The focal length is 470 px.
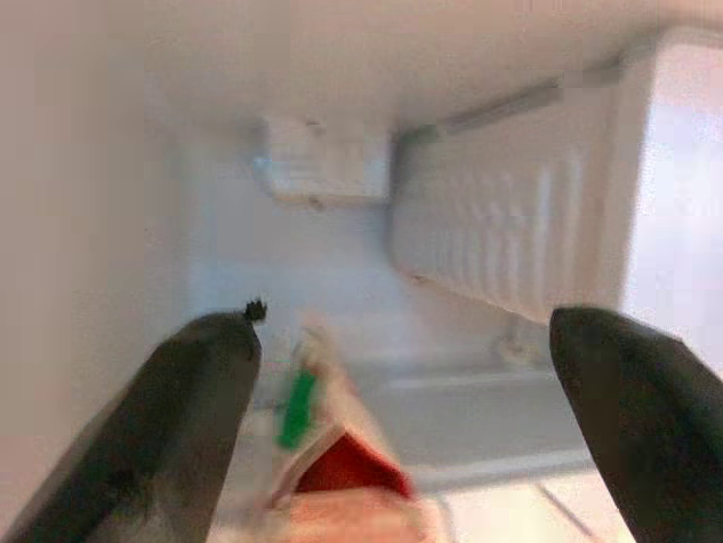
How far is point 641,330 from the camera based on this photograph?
0.078m

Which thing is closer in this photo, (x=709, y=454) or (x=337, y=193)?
(x=709, y=454)

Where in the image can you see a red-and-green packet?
(329, 476)

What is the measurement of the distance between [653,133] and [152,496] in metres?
0.149

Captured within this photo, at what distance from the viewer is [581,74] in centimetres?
17.1

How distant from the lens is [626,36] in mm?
146

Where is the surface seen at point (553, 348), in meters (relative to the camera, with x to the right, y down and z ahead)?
(0.042, 0.017, 0.101)

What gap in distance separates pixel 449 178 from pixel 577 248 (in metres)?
0.125

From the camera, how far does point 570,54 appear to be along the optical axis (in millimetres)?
162

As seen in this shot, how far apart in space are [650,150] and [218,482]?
139mm

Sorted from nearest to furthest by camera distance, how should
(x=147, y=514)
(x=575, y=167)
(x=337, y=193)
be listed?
1. (x=147, y=514)
2. (x=575, y=167)
3. (x=337, y=193)

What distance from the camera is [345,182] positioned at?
33.3cm

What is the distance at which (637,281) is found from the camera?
0.134 m

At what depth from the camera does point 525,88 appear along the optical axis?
202mm

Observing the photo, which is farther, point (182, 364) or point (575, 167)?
point (575, 167)

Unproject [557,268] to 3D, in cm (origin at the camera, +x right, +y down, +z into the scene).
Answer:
(7.5, -0.1, 17.6)

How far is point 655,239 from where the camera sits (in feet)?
0.440

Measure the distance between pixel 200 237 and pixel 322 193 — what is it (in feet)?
0.315
